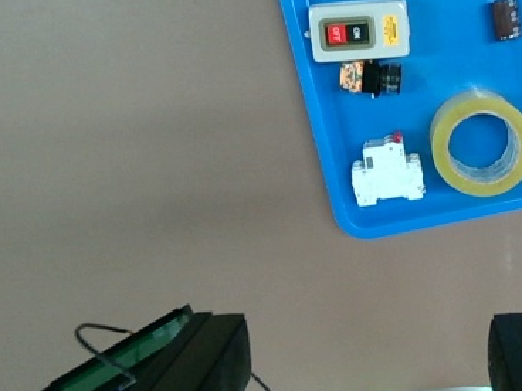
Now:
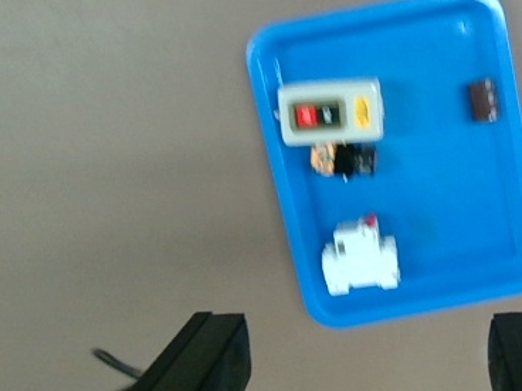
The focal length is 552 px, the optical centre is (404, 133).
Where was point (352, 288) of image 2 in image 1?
[379, 199]
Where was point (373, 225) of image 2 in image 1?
[400, 142]
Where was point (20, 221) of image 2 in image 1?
[61, 145]
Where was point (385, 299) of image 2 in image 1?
[410, 210]
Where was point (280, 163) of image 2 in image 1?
[310, 83]
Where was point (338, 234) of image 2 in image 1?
[366, 149]
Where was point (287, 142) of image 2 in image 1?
[317, 59]
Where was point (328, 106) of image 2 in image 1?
[357, 24]
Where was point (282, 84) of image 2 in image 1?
[311, 4]
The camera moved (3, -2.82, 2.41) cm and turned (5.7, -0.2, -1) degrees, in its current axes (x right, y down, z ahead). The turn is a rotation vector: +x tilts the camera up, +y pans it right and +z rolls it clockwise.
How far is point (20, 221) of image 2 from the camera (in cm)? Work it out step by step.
Match in image 1: (61, 145)
Lens distortion: small
Corrected for the turn = (61, 145) rotated by (-5.7, 0.2, 1) degrees = (61, 194)
Shift in x = 61 - 20 = 41 px
Pixels from centre = 61 - 404 = -343 px
Depth = (focal length × move right - pixels from centre × move ahead) / shift = (552 × 3 - (-343) × 2.41) / 41 = (1656 - (-826.63)) / 41 = 2482.63 / 41 = 60.6 cm
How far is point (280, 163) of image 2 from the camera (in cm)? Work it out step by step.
Match in image 1: (310, 83)
Lens distortion: small
Corrected for the turn = (310, 83) rotated by (-5.7, 0.2, 1) degrees = (313, 136)
Shift in x = 313 - 280 = 33 px
Pixels from centre = 313 - 404 = -91 px
Depth = (focal length × move right - pixels from centre × move ahead) / shift = (552 × 3 - (-91) × 2.41) / 33 = (1656 - (-219.31)) / 33 = 1875.31 / 33 = 56.8 cm
